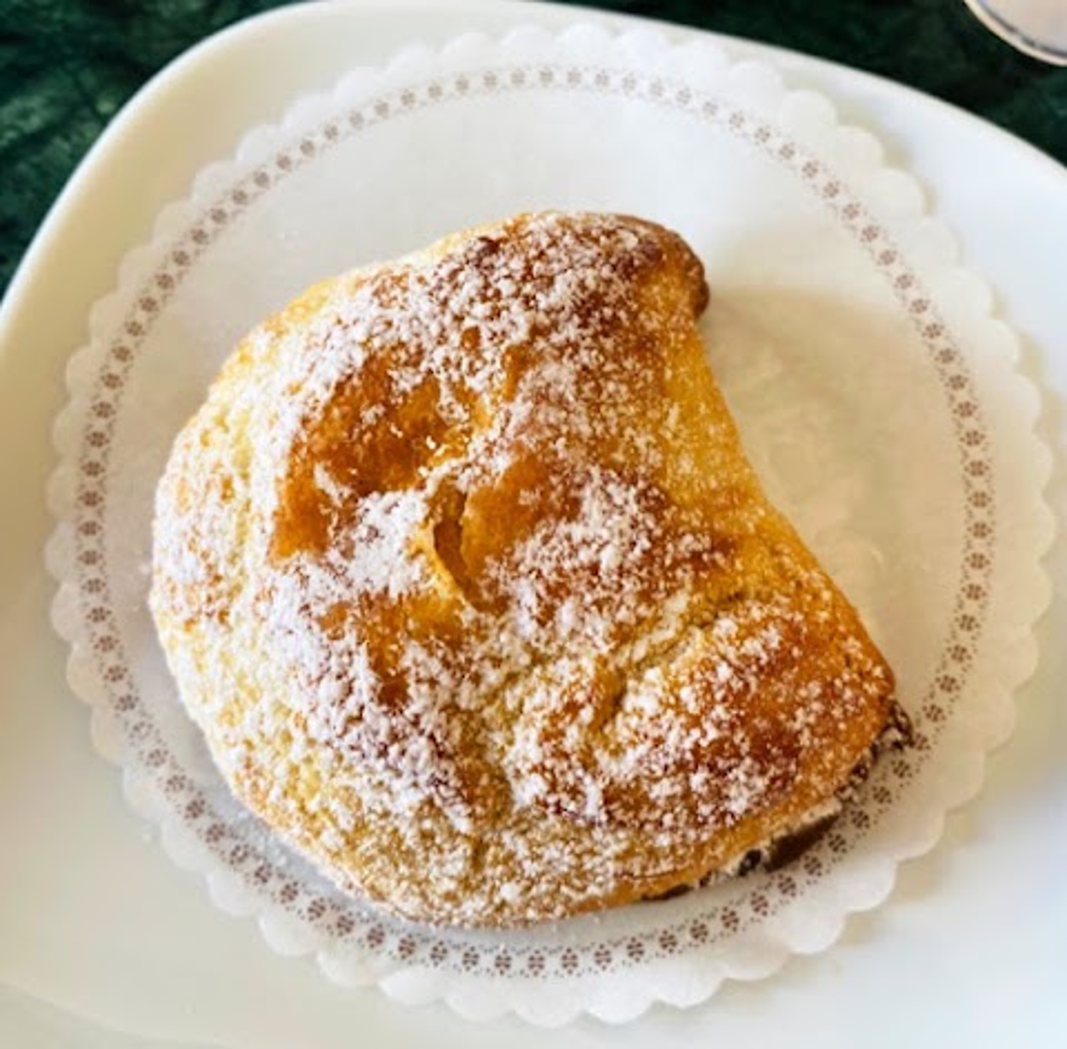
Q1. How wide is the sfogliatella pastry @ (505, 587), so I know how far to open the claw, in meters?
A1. 0.105

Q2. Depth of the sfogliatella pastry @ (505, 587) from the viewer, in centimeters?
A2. 34.0

